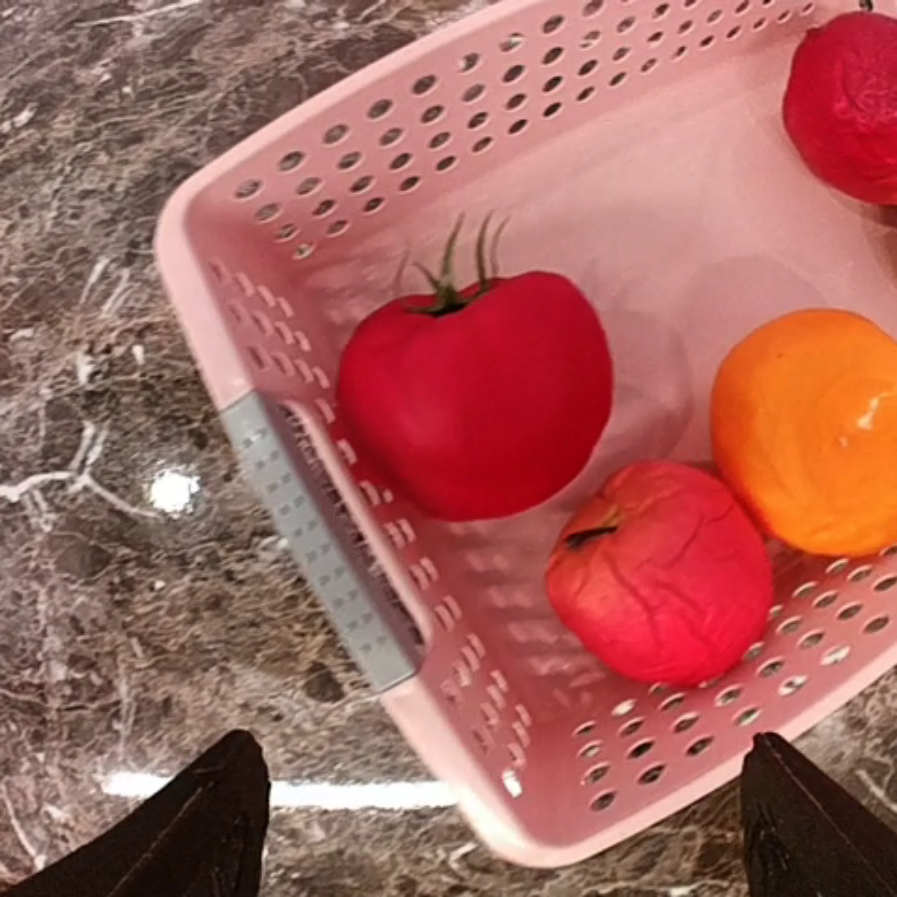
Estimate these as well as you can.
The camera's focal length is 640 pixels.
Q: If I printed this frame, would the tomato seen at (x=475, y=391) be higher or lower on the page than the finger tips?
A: higher
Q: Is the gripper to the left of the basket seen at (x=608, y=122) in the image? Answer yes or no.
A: yes
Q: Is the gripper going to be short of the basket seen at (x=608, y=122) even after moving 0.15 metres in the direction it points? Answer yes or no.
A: yes
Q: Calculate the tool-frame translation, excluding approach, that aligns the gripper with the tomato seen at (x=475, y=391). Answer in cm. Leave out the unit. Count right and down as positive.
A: -0.7, -3.1
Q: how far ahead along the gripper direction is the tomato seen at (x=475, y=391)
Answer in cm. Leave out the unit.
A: 8.9
